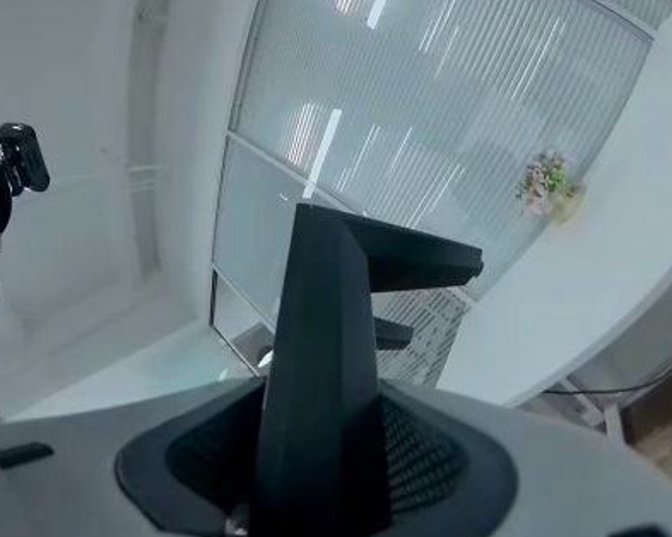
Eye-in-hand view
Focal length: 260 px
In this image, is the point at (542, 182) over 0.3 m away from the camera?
Yes.
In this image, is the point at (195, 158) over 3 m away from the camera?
No.
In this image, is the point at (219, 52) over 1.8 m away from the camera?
No.
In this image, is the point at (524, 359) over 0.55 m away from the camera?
No.
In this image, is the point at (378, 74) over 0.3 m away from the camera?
Yes.
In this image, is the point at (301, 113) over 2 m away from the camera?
No.
